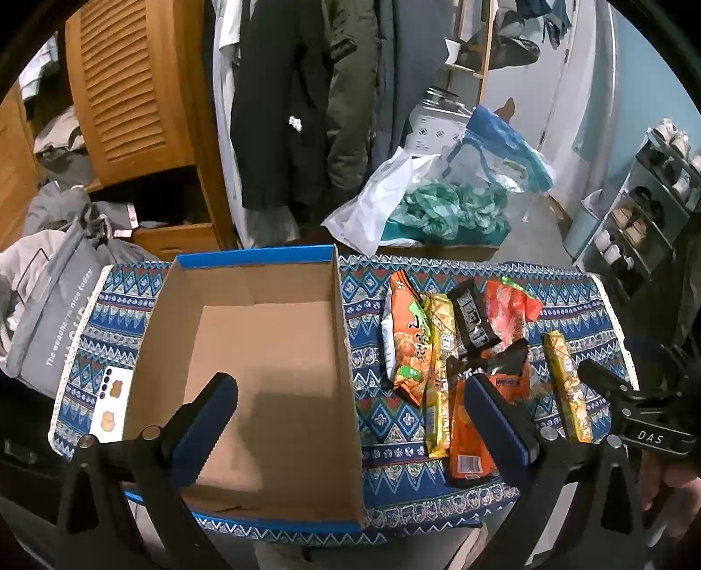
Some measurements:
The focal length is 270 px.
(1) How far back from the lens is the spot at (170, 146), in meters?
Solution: 0.520
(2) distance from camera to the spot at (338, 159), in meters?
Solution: 0.521
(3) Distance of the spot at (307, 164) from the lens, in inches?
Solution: 22.0
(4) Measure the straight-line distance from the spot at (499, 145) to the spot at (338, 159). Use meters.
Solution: 0.336
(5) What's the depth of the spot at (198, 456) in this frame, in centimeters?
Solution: 6.4
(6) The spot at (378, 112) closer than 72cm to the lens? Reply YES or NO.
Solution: YES
